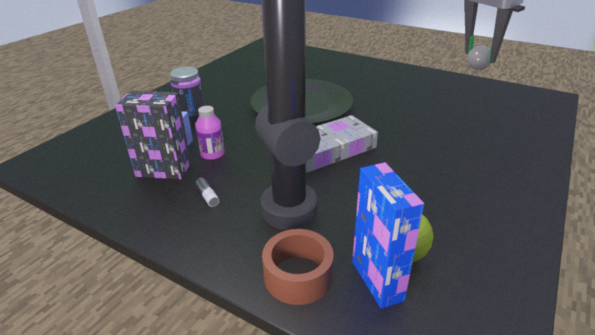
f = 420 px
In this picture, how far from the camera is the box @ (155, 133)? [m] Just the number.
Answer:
0.778
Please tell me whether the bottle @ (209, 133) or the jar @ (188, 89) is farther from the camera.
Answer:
jar
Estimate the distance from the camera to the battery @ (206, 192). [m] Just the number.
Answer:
0.764
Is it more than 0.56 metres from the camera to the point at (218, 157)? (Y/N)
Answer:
Y
